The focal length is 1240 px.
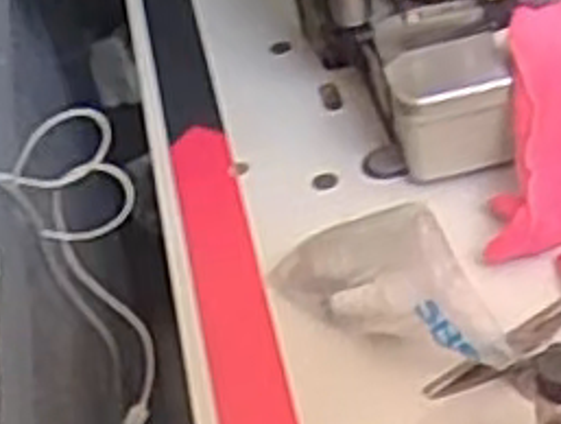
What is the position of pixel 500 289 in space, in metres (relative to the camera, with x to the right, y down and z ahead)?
(0.184, 0.065, 1.031)

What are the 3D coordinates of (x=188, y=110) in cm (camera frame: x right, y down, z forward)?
(-12.5, -14.0, 172.4)

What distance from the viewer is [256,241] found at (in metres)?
1.18

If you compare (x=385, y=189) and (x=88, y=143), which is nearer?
(x=88, y=143)

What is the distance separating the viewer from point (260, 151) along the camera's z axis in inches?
48.51

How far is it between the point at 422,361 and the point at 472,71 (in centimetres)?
31.5

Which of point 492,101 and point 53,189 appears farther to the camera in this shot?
point 492,101

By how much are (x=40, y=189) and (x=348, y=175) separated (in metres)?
0.38

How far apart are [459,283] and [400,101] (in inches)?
8.88

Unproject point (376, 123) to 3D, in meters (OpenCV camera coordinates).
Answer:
(0.095, -0.088, 1.234)

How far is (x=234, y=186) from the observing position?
123.4cm

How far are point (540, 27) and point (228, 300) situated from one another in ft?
1.30

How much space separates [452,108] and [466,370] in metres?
0.25

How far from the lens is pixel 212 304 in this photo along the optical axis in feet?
3.98

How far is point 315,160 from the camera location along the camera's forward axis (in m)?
1.22

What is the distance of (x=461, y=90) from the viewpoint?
42.56 inches

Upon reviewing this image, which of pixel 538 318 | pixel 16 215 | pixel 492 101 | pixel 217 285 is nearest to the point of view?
pixel 16 215

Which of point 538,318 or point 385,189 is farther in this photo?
point 385,189

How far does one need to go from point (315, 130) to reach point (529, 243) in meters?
0.29

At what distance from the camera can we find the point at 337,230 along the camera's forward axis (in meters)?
1.08

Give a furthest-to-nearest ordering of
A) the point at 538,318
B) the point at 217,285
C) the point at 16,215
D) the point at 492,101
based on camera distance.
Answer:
the point at 217,285
the point at 492,101
the point at 538,318
the point at 16,215

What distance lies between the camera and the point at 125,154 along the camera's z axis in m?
1.97

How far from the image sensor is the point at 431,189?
1.15 meters
